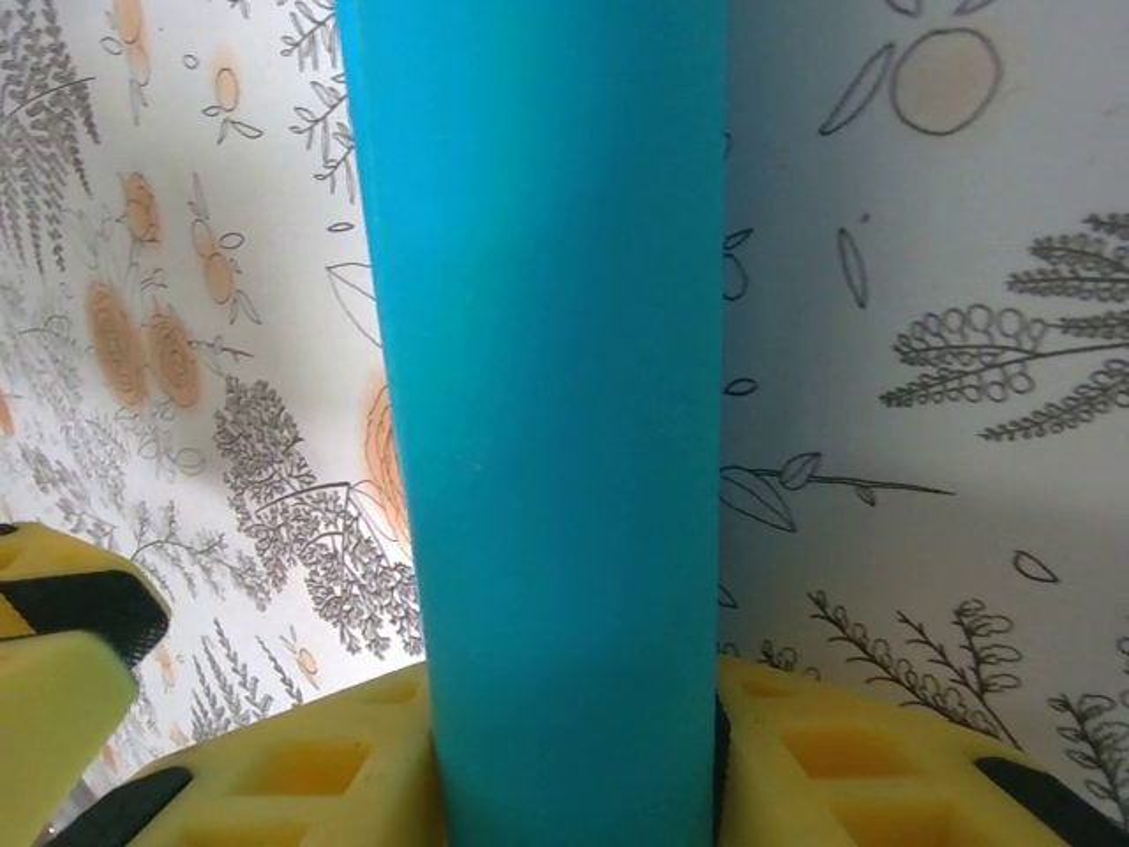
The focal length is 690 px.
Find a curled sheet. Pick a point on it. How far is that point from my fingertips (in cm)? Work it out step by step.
Where the fingertips would meet: at (578, 685), depth ≈ 9.3 cm
Curled sheet: at (547, 353), depth ≈ 4.9 cm
Forward = object depth − fingertip depth = 4.9 − 9.3 = -4.4 cm
Right of the fingertips ≈ -0.3 cm
Down from the fingertips ≈ -4.0 cm
Distance = √(forward² + right² + down²) = √((-4.4)² + (-0.3)² + (-4.0)²) = 6.0 cm
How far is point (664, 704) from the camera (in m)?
0.058
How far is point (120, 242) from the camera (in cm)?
19.0
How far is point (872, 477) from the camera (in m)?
0.078
